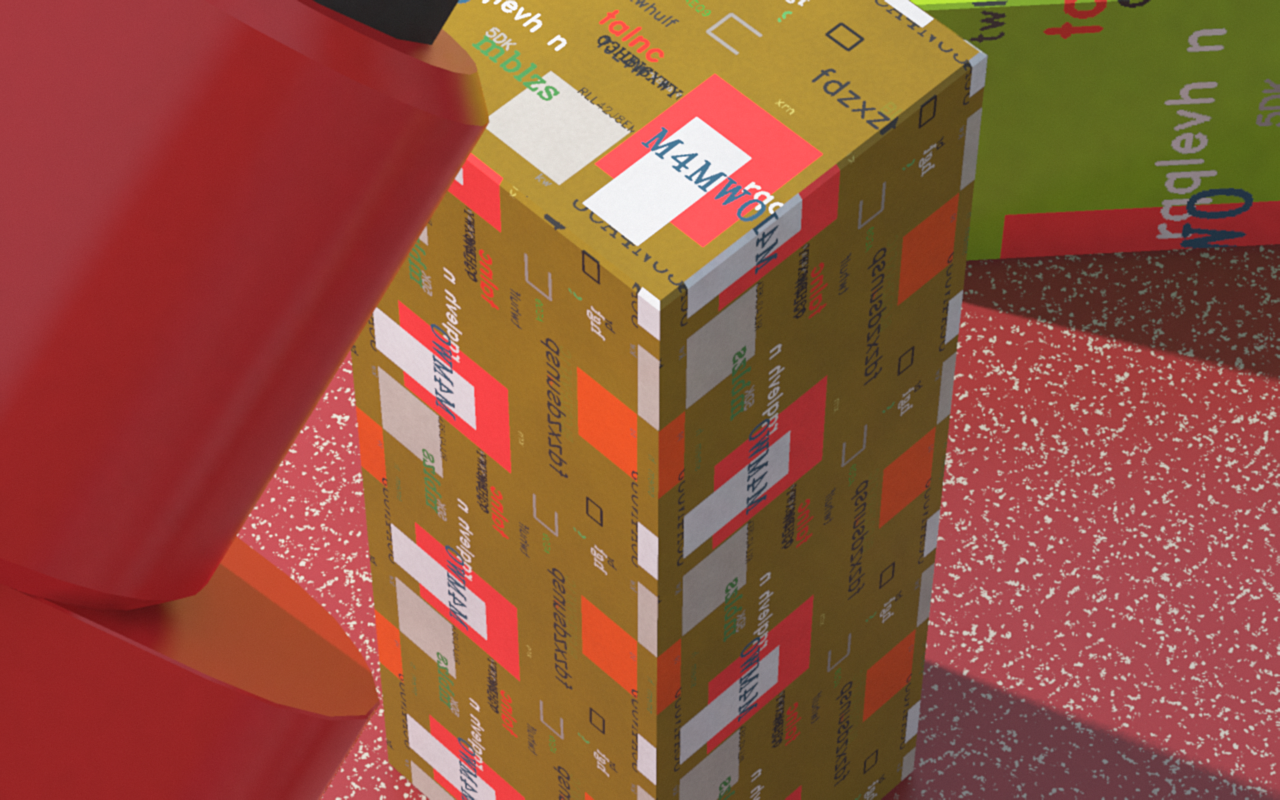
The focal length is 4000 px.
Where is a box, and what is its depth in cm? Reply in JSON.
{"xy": [673, 403], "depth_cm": 56.4}
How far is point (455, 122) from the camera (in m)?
0.32
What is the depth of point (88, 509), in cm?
31.1
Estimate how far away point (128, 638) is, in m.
0.32
